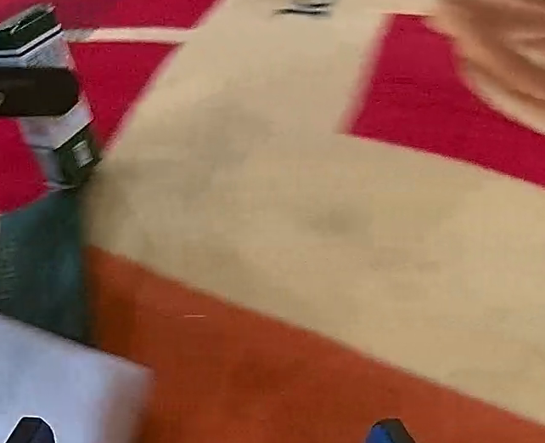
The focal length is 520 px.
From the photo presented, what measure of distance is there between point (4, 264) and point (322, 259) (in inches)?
5.03

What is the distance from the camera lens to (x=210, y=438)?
15.1cm

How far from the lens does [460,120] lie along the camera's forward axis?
0.656 feet

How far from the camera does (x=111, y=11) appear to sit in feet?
1.020

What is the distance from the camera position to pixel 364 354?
6.19 inches

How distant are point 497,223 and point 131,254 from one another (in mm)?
137

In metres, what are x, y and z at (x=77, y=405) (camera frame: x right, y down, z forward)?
(-0.051, 0.048, 0.125)

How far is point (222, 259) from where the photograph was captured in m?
0.188

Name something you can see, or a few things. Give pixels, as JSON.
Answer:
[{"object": "white block", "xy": [20, 412]}]

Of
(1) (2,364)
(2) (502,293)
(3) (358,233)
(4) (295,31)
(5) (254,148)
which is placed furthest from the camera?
(4) (295,31)

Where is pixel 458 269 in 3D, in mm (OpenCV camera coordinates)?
(62, 14, 166)

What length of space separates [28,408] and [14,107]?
0.342ft

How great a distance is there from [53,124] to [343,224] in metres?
0.117

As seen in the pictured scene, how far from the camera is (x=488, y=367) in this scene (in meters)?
0.146

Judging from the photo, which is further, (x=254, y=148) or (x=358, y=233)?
(x=254, y=148)

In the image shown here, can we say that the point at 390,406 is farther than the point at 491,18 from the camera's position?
No

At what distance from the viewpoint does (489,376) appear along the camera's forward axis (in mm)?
145

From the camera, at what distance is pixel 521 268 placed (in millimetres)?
161
